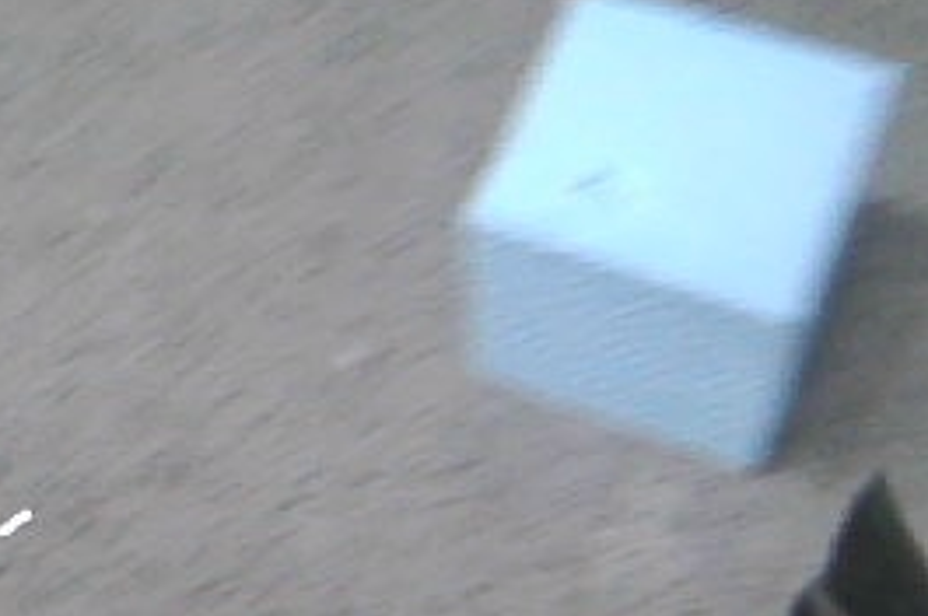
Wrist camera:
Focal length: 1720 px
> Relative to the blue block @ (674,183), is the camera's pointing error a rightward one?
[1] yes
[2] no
2
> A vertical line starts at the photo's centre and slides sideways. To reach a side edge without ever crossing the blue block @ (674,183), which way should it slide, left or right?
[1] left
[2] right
1
